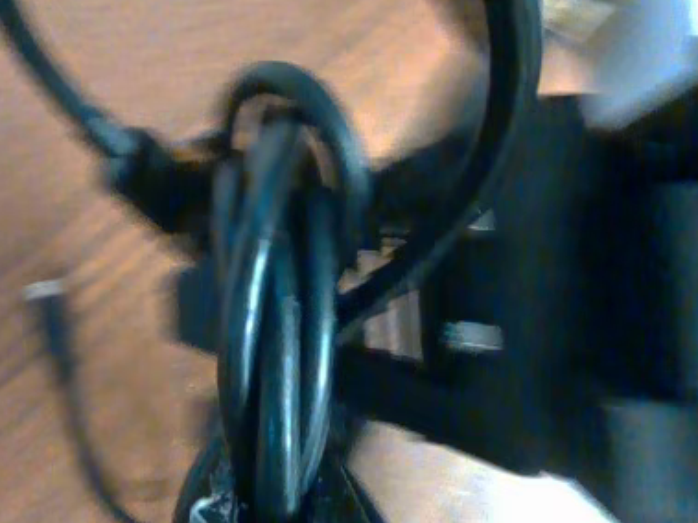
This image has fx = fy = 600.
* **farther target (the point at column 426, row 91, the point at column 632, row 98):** The point at column 426, row 91
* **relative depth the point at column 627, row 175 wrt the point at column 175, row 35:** -21 centimeters
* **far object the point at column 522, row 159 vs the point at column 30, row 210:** The point at column 30, row 210
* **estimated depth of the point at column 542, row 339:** 11 centimeters
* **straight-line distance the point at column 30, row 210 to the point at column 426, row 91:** 22 centimeters
